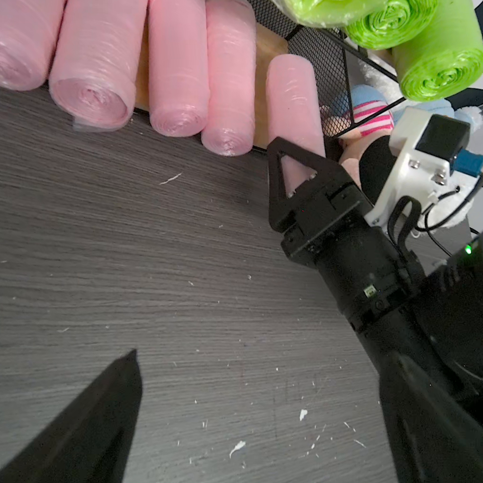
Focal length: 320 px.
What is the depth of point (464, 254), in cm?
15.1
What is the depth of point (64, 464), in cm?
6.7
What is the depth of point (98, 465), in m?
0.077
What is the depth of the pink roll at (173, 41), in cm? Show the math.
True span ≈ 4.8 cm
Opposite edges: (148, 42), (206, 41)
Span in pixels = √((206 − 148)² + (42 − 41)²) = 58 px
Depth = focal length × true span / span in pixels = 320 × 4.8 / 58 = 26.5 cm
